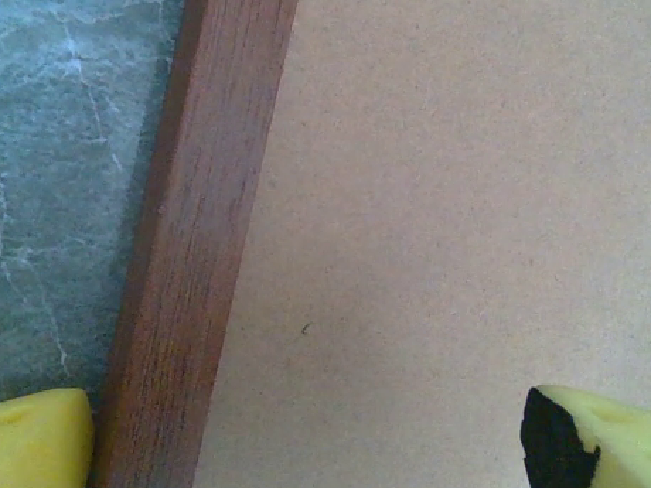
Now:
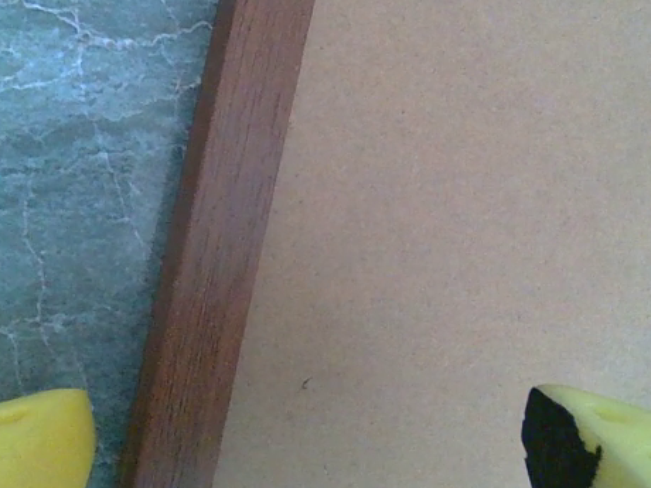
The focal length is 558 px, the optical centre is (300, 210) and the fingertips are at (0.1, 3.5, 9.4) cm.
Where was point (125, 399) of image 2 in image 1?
[101, 346]
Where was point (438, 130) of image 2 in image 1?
[453, 51]
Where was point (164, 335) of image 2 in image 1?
[148, 273]
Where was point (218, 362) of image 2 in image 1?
[208, 309]
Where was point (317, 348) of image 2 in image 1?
[319, 290]
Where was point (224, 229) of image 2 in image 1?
[217, 150]
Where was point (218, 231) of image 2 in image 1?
[211, 151]
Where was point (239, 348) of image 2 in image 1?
[233, 289]
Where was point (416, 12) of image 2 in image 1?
out of view
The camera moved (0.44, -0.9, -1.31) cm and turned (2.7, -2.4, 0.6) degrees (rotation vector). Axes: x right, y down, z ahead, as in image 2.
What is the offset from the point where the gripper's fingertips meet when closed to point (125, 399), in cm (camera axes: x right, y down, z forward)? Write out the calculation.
Match in image 1: (101, 346)
Lens distortion: small
Corrected for the turn = (101, 346) rotated by (-2.7, 2.4, -0.6) degrees = (126, 374)
Disparity in y = 374 - 399 = -25 px
Pixels from centre = 374 - 210 = 164 px
Depth = (focal length * move down - pixels from centre * move ahead) / disparity = (558 * (-0.9) - 164 * (-1.31)) / (-25) = (-502.2 - (-214.84)) / (-25) = -287.36 / (-25) = 11.5 cm
Right of the camera = (x - centre x) * depth / focal length = (125 - 300) * 11.5 / 558 = -3.6 cm
Down from the camera = (y - centre y) * depth / focal length = (399 - 210) * 11.5 / 558 = 3.9 cm
From the fingertips = (right, down, depth) - fingertips = (-3.6, 3.9, 11.5) - (0.1, 3.5, 9.4) = (-3.7, 0.4, 2.1) cm
Would the fingertips close on that exact spot? no
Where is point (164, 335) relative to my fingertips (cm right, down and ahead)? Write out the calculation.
Match in image 1: (148, 273)
Lens distortion: small
Corrected for the turn = (148, 273) rotated by (-2.7, 2.4, -0.6) degrees = (173, 300)
Disparity in y = 300 - 335 = -35 px
Pixels from centre = 300 - 210 = 90 px
Depth = (focal length * move down - pixels from centre * move ahead) / disparity = (558 * (-0.9) - 90 * (-1.31)) / (-35) = (-502.2 - (-117.9)) / (-35) = -384.3 / (-35) = 11.0 cm
Right of the camera = (x - centre x) * depth / focal length = (164 - 300) * 11.0 / 558 = -2.7 cm
Down from the camera = (y - centre y) * depth / focal length = (335 - 210) * 11.0 / 558 = 2.5 cm
From the fingertips = (right, down, depth) - fingertips = (-2.7, 2.5, 11.0) - (0.1, 3.5, 9.4) = (-2.8, -1.0, 1.6) cm
Would the fingertips close on that exact spot? no
